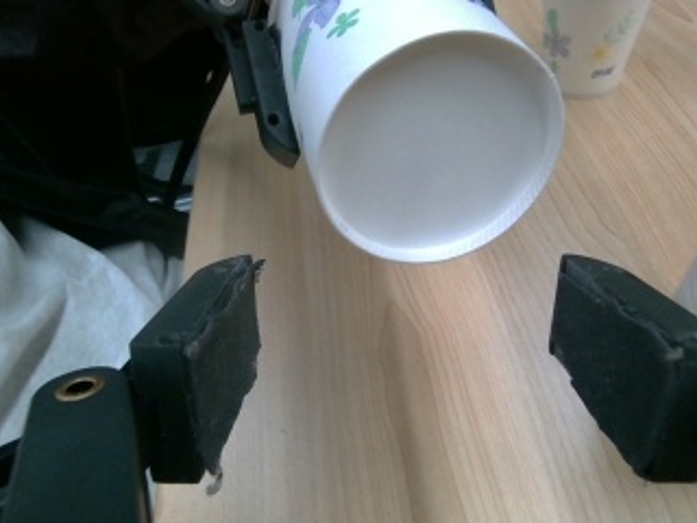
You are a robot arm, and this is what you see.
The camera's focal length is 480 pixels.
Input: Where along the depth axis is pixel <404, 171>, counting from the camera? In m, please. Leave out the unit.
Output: 0.113
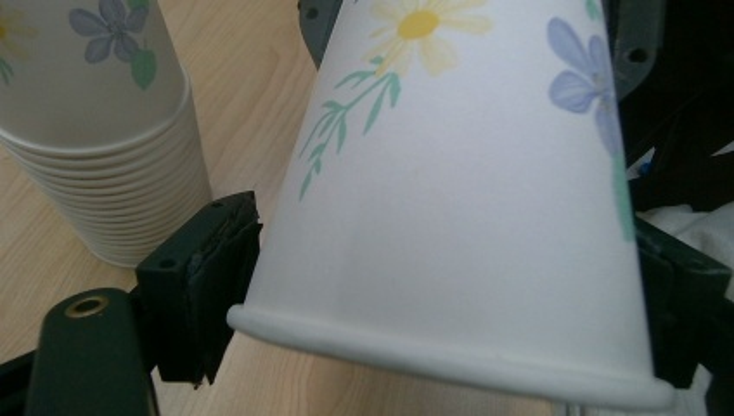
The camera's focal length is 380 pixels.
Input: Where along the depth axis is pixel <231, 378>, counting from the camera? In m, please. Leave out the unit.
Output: 0.187
